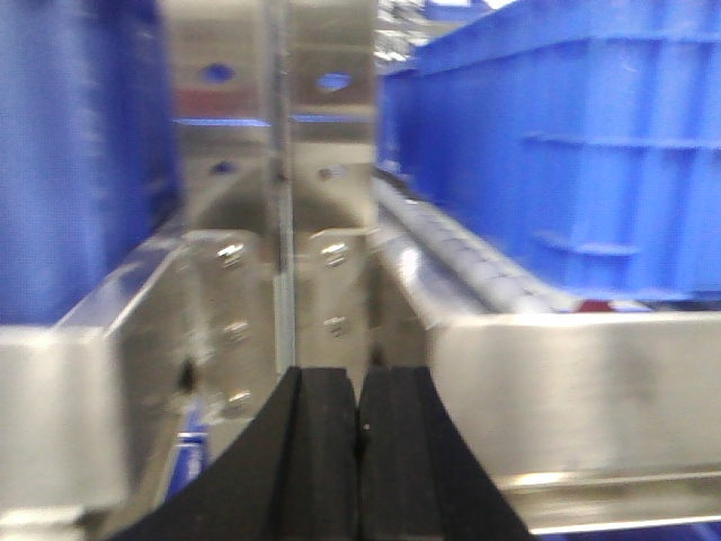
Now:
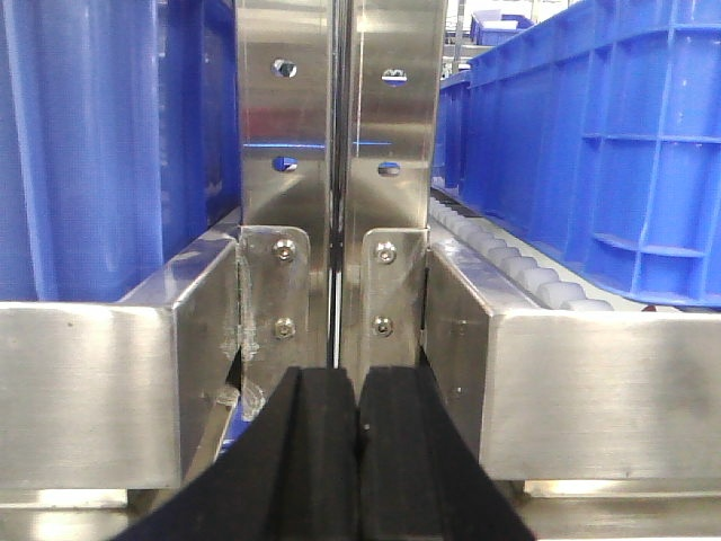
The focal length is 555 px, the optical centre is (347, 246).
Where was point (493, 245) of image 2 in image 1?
[442, 237]
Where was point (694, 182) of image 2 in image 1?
[624, 182]
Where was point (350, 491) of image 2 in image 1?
on the gripper
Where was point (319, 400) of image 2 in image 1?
on the gripper
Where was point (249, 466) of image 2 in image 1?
on the gripper
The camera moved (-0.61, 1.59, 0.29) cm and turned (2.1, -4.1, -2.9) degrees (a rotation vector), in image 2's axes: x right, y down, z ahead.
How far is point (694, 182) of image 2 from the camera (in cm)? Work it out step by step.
In image 1: (624, 182)
Lens distortion: small
Without the rotation = (624, 182) rotated by (-2.1, 4.1, 2.9) degrees = (677, 216)
Shift in y = 216 - 182 = 34 px
Pixels from centre = 216 - 246 = -30 px
Depth = (focal length * move down - pixels from centre * move ahead) / shift = (555 * 1.59 - (-30) * 0.29) / 34 = (882.45 - (-8.7)) / 34 = 891.15 / 34 = 26.2 cm
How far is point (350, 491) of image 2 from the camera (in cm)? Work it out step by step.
In image 1: it moves with the camera, so can't triangulate
Depth: about 7.6 cm
